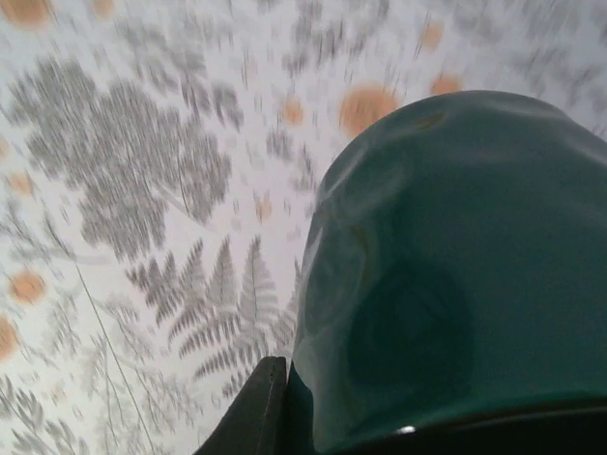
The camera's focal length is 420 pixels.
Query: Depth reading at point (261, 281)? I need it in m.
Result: roughly 0.275 m
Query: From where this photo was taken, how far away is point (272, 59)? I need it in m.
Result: roughly 0.280 m
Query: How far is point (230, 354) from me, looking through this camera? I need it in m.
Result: roughly 0.273 m
